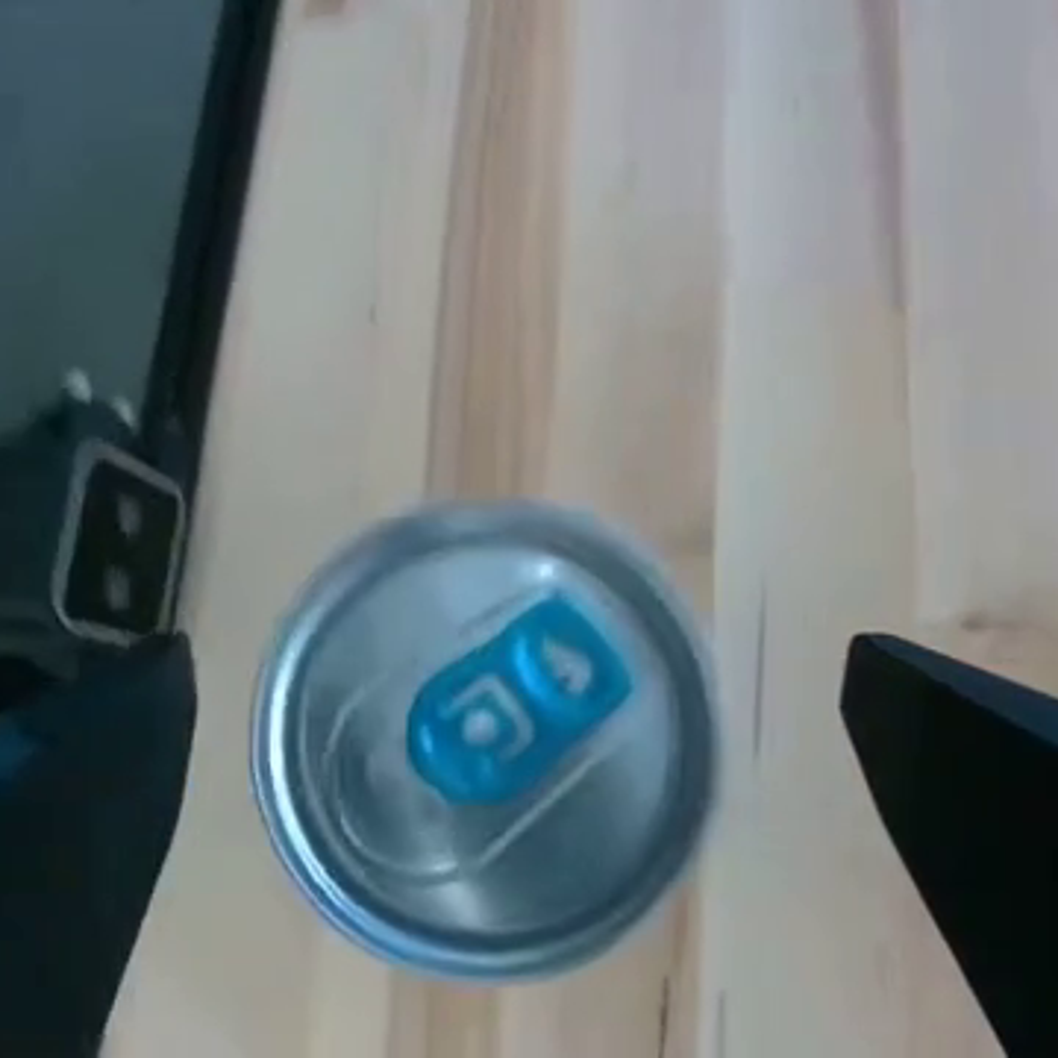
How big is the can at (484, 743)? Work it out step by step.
True size: about 5.3 cm
Opposite edges: (484, 506), (484, 980)
Size in the image = 980 - 506 = 474 px
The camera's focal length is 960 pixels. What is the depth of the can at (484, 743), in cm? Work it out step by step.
Distance from the camera = focal length * true size / size in the image = 960 * 5.3 / 474 = 10.7 cm
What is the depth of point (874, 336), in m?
0.25
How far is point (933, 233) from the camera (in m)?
0.25
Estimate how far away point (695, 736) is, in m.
0.11
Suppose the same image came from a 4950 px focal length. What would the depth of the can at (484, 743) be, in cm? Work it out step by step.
Distance from the camera = focal length * true size / size in the image = 4950 * 5.3 / 474 = 55.3 cm
